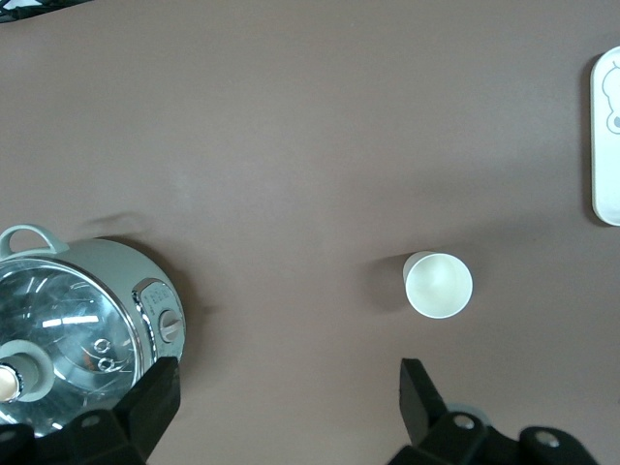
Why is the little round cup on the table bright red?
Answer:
It isn't red; it's white.
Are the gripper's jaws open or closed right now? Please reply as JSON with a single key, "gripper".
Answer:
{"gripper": "open"}
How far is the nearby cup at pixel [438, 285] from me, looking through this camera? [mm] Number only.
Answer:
460
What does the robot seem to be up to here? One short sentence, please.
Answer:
It seems to be reaching toward the items on the table, perhaps to pick one up.
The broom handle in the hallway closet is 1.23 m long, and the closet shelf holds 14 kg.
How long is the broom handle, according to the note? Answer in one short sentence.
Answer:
The broom handle is 1.23 m long.
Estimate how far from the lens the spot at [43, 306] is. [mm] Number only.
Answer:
462
